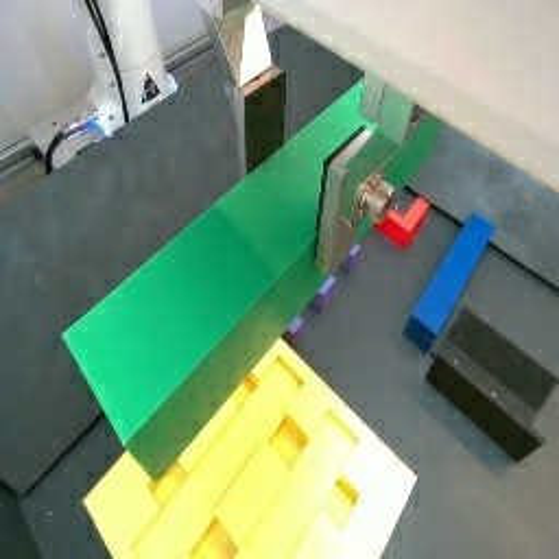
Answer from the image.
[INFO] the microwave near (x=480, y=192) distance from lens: can't see any microwave
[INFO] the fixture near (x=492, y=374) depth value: 436 millimetres
